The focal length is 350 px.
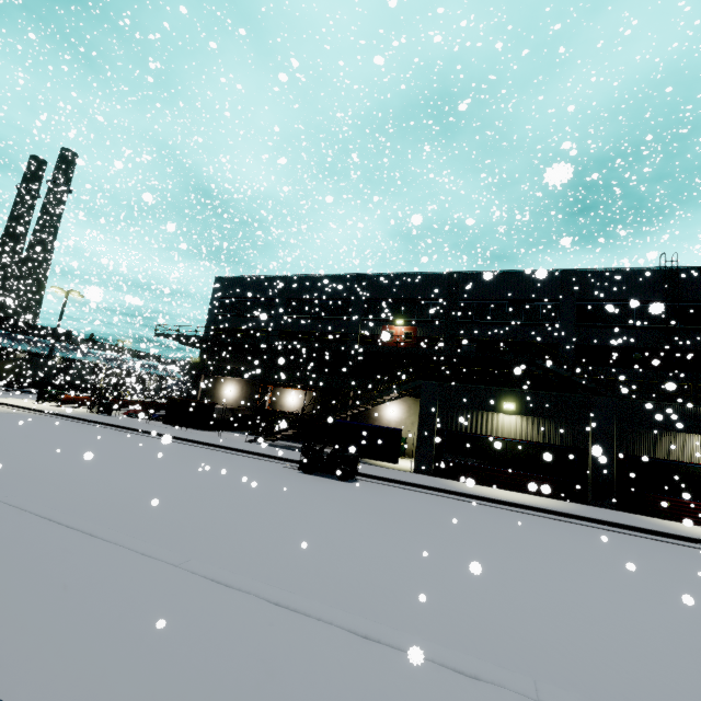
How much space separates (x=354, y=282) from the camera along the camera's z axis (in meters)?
31.6

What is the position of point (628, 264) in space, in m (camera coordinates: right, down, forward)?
(4.80, -1.49, 6.06)

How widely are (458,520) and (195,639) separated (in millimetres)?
9311

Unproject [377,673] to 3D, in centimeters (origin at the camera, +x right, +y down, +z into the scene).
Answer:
(29, 345, 375)

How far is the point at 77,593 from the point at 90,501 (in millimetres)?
5165

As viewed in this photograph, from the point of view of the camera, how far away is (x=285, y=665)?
12.1 feet

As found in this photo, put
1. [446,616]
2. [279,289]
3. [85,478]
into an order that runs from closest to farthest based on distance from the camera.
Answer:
1. [446,616]
2. [85,478]
3. [279,289]

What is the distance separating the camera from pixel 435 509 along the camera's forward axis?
12.3m

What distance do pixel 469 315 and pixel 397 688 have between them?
2635 centimetres

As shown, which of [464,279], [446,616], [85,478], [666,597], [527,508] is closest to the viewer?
[446,616]

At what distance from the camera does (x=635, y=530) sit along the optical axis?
1263cm

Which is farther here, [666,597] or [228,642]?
[666,597]

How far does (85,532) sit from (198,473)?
7.09 metres

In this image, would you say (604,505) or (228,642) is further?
(604,505)

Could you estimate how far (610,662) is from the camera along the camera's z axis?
16.2 feet

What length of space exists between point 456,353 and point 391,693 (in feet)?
71.9

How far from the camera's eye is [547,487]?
5.55m

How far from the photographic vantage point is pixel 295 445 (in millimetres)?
25406

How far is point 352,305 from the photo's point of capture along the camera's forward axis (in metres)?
31.3

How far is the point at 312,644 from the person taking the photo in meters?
4.07

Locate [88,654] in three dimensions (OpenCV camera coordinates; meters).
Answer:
(-2.62, 3.03, 3.49)

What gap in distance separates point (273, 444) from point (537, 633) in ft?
68.1

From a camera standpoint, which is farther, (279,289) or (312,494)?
(279,289)
